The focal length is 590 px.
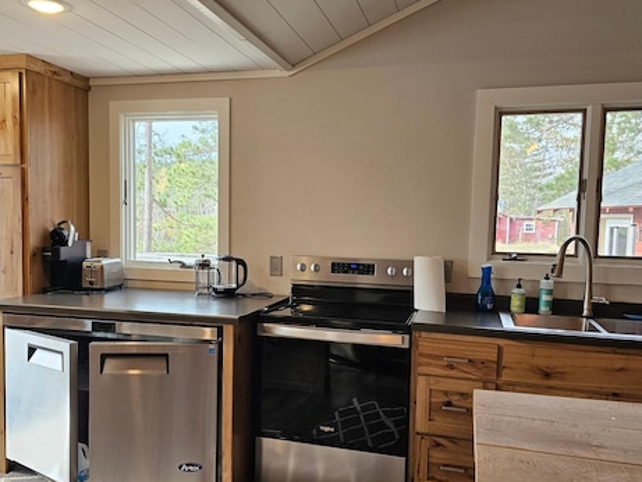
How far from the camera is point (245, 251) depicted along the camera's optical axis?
3290mm

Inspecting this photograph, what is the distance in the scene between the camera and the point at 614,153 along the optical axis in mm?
2876

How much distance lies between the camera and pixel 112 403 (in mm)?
2485

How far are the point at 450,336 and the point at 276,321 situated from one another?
750 millimetres

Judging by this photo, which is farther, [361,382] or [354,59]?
[354,59]

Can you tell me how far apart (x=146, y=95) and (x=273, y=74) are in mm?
789

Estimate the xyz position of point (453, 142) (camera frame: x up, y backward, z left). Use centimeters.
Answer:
(48, -300, -65)

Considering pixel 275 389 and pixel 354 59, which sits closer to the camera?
pixel 275 389

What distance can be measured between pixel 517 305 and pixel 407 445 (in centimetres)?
85

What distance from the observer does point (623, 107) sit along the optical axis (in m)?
2.85

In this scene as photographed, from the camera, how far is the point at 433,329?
246 centimetres

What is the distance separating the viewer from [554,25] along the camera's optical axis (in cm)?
287

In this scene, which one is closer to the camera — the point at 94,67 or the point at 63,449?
the point at 63,449

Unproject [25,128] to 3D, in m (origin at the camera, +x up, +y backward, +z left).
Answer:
(0.58, -3.00, 1.53)

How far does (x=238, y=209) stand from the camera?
3297 mm

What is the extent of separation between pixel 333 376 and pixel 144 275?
1.47m

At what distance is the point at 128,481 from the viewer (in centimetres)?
249

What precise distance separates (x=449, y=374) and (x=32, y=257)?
2.20 m

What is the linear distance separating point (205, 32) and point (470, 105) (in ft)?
4.29

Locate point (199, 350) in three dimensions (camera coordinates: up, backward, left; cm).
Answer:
(-47, -247, 52)

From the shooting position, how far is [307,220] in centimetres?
320
